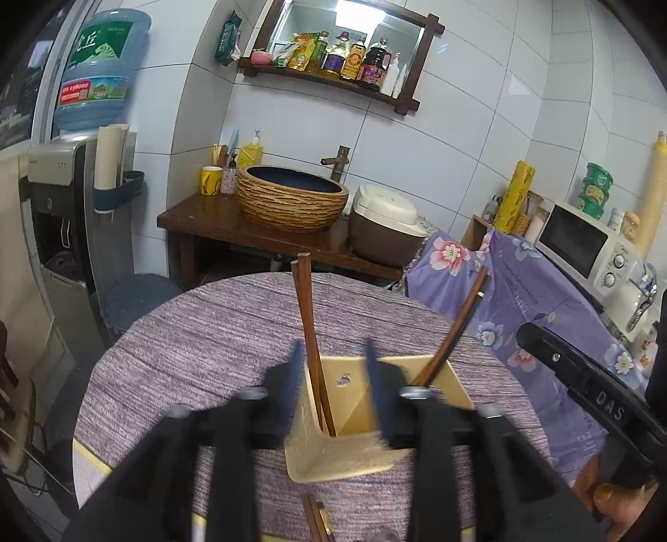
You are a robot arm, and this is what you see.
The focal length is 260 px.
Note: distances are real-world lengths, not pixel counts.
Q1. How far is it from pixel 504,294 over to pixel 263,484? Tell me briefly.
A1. 1012mm or so.

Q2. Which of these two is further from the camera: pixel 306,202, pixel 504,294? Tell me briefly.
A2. Pixel 504,294.

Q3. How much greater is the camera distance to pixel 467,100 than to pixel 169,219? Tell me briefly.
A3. 215mm more distance.

